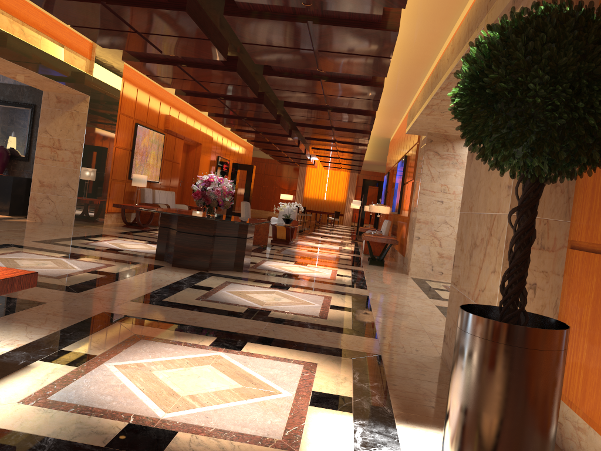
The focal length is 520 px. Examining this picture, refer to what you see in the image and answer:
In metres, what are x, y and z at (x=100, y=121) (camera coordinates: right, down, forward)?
(-4.38, -1.81, 11.36)

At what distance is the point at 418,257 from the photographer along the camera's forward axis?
9.84 meters

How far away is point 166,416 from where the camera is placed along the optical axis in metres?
2.51

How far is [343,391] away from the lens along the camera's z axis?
10.4 feet

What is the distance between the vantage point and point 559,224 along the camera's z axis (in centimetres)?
294

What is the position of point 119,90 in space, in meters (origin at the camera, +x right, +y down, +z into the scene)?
(-4.20, -2.66, 12.06)

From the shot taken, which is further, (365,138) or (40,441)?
(365,138)

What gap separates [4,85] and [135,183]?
3796 mm

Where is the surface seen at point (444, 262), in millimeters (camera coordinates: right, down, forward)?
(2713, 1093, 9791)

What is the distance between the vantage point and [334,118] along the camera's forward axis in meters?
12.9

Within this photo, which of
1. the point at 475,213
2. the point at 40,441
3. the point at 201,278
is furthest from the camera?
the point at 201,278

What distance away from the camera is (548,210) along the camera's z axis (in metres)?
2.95

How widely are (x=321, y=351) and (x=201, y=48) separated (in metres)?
5.68

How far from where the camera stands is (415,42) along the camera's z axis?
9.23 meters

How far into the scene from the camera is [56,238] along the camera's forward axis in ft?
28.1

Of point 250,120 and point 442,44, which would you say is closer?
point 442,44

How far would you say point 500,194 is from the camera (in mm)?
3168

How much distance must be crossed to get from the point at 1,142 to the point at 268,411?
11.8 m

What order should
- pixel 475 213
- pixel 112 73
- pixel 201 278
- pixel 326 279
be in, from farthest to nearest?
pixel 112 73 → pixel 326 279 → pixel 201 278 → pixel 475 213

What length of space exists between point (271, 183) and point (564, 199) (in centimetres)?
3229

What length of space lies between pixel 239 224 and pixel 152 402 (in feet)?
16.1

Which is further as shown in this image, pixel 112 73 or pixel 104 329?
pixel 112 73

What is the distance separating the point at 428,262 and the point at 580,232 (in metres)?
7.20
